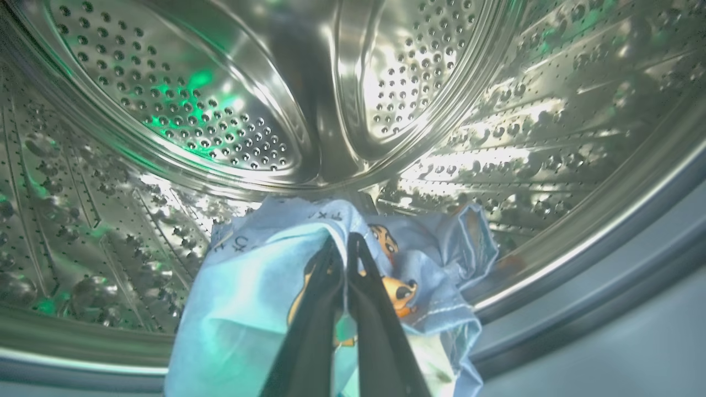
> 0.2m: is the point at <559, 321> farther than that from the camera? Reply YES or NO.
NO
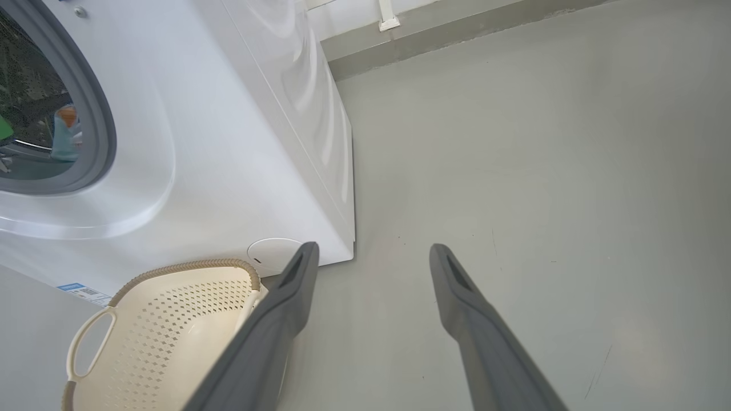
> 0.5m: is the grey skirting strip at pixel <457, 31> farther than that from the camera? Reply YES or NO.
YES
